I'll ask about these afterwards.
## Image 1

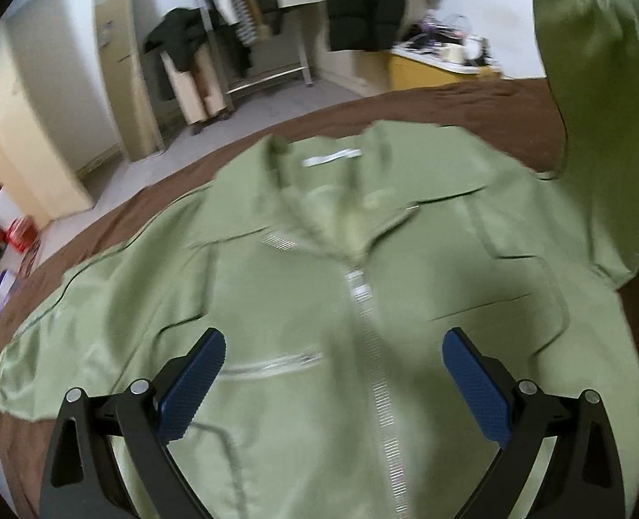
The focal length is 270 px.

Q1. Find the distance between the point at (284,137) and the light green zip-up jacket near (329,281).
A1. ~0.257 meters.

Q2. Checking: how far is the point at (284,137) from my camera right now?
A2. ~0.369 meters.

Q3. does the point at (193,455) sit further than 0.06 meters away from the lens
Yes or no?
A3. Yes.

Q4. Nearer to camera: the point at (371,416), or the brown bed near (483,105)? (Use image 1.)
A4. The point at (371,416).

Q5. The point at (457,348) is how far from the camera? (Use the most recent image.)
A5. ~0.089 meters.

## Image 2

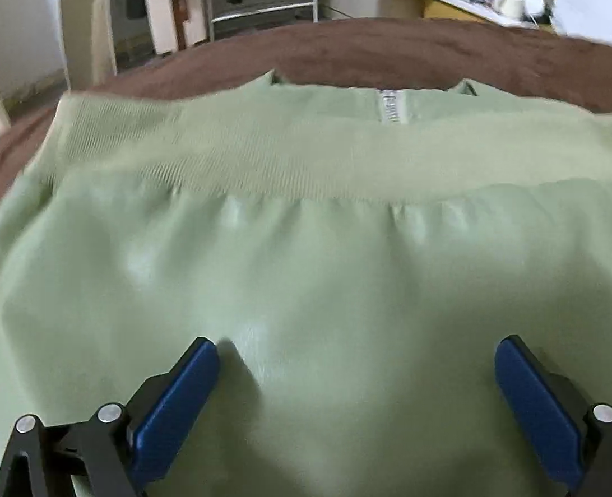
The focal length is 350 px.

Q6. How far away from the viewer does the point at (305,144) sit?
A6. ~0.174 meters.

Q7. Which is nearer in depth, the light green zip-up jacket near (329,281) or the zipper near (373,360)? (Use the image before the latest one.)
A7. The zipper.

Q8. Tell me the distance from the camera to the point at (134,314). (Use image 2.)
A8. ~0.120 meters.

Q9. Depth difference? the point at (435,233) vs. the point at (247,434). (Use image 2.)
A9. ~0.044 meters.

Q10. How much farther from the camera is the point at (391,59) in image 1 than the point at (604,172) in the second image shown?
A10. 0.922 meters.

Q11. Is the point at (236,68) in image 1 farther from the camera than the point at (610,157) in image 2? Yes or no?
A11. Yes.

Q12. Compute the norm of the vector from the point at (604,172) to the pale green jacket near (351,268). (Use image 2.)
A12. ~0.187 meters.

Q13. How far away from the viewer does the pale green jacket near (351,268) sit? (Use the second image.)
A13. ~0.133 meters.

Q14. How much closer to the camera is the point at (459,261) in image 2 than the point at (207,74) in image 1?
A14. 1.050 meters.

